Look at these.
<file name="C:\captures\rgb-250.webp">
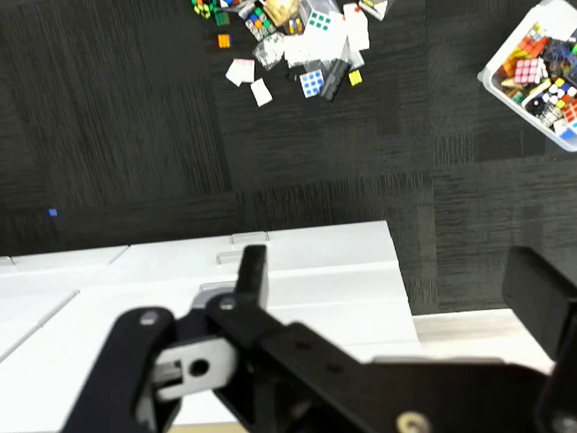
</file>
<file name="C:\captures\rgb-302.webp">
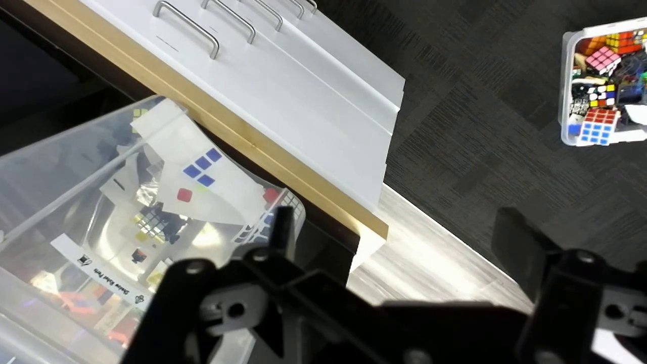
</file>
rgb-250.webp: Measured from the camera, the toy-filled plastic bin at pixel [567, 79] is 42.2in away.
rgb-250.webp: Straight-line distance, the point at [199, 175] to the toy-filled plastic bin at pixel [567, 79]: 41.2in.
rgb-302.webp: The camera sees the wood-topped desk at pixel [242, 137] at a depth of 19.2in.
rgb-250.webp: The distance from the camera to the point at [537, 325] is 5.3in.
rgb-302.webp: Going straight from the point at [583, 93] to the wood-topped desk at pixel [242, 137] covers 40.8in.
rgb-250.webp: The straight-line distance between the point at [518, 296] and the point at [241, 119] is 48.5in.
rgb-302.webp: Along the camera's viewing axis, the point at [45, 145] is 12.2in out.
